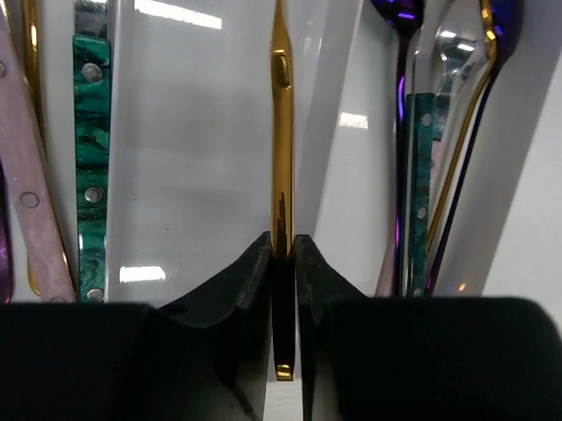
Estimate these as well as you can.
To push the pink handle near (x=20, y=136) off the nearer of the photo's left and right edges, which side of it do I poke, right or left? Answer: Right.
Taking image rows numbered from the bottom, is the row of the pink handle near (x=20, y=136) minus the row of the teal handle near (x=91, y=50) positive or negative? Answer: Negative.
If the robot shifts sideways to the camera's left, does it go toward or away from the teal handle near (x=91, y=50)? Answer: Toward.
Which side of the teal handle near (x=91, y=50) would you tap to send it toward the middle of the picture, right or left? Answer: Left.
